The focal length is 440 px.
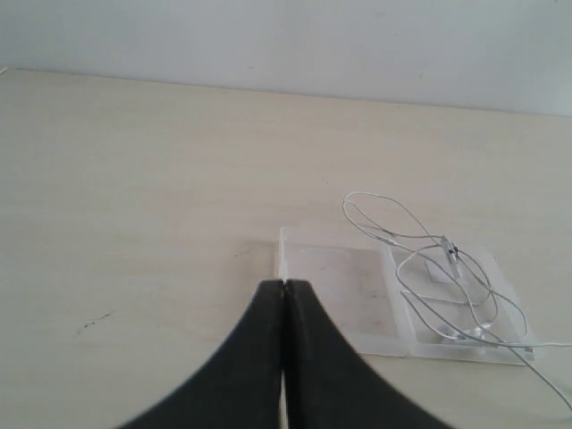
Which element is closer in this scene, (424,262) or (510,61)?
(424,262)

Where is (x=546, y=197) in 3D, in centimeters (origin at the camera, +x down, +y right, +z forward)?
(0.3, 29.7, 50.3)

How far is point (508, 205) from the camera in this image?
483mm

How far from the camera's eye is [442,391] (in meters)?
0.296

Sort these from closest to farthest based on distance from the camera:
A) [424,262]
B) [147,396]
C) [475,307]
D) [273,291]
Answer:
[273,291]
[147,396]
[475,307]
[424,262]

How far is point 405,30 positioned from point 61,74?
1.649 ft

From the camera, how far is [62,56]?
24.94 inches

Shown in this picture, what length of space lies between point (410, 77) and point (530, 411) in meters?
0.487

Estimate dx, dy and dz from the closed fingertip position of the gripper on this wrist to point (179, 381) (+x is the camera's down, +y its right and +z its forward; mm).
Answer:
(88, -69, 165)

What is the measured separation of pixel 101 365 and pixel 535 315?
1.081ft

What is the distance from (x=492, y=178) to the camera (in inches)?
20.77

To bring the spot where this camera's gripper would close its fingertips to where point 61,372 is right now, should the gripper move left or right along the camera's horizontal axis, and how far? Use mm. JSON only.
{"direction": "left", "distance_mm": 143}

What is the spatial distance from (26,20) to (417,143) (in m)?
0.550

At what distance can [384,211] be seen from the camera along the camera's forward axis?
0.453 m

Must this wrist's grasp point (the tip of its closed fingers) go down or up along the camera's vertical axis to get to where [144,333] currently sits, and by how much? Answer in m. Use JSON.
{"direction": "down", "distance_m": 0.066}

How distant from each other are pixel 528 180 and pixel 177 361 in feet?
1.482

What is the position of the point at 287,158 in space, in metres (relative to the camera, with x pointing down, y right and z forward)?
(-0.043, 0.004, 0.521)

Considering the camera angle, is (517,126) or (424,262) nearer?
(424,262)

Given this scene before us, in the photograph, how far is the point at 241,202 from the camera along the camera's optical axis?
444mm

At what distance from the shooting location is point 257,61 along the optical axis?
638 millimetres

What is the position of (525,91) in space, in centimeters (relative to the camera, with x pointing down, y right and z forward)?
(-15.8, 37.0, 68.1)

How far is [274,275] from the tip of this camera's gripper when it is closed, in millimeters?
251

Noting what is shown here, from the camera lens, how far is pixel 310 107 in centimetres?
64.5

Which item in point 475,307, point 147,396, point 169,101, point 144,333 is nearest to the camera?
point 147,396

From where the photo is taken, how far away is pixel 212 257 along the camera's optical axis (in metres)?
0.376

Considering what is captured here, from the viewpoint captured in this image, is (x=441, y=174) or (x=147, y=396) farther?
(x=441, y=174)

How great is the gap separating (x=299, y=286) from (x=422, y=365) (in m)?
0.240
